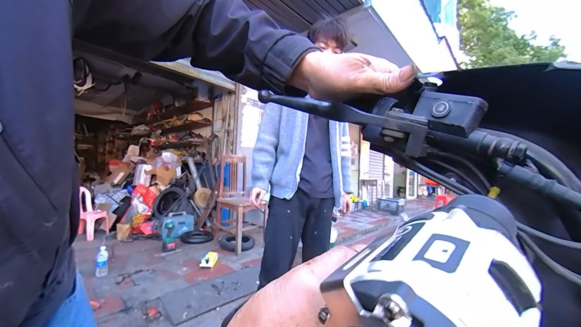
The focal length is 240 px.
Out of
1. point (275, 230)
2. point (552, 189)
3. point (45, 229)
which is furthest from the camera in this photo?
point (275, 230)

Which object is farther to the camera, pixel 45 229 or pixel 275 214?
pixel 275 214

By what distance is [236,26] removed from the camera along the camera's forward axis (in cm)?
33.2

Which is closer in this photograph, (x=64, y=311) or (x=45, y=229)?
(x=45, y=229)

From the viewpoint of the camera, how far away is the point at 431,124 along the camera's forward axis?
0.756 ft

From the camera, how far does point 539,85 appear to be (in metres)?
0.189

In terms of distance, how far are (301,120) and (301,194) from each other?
0.364 m

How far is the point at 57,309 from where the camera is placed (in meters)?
0.360

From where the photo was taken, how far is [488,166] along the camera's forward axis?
210mm

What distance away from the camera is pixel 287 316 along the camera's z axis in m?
0.115

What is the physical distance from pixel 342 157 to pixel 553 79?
1194 mm

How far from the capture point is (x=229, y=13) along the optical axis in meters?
0.335

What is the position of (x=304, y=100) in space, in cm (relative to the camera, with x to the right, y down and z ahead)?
(1.8, -7.9, 30.7)

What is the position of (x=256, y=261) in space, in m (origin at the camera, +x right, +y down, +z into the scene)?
(-0.345, 0.983, 2.454)

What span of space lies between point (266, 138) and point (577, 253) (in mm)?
1106

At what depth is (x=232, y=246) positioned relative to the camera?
106.51 inches

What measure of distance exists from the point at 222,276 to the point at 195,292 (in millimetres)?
278

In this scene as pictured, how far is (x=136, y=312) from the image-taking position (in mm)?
1577

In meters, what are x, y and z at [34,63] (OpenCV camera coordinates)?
(-0.163, -0.063, 0.155)

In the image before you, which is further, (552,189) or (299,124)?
(299,124)

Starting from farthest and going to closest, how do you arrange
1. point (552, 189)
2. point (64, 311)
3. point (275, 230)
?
point (275, 230) → point (64, 311) → point (552, 189)

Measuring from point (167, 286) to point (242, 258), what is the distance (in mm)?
778

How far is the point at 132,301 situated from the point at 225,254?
0.969 m
